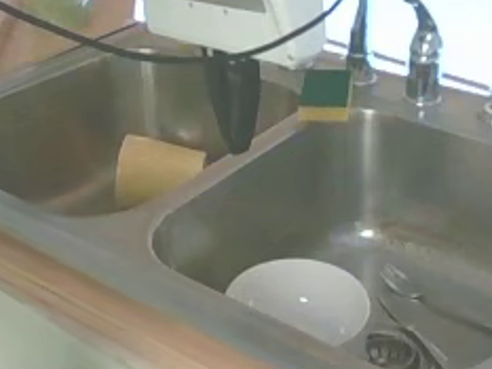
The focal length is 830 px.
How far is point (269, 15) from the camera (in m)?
0.625
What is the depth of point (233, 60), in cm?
68.6
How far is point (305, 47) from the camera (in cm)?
62.3
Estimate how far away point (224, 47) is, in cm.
69.1
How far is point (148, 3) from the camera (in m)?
0.739
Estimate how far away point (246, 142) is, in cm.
72.3
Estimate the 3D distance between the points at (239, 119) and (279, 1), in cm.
14.1
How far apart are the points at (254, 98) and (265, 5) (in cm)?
10.9
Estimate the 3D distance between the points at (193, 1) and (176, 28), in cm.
4.0
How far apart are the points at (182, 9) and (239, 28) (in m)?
0.075
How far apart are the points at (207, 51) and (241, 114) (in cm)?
6.1
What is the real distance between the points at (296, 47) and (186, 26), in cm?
13.4
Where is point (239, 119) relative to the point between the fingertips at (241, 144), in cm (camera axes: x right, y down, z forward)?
0.1, -2.3, -2.5
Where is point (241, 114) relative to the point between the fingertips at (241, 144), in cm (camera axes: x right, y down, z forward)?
0.3, -2.7, -2.5
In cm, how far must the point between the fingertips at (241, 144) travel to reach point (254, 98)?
4.8
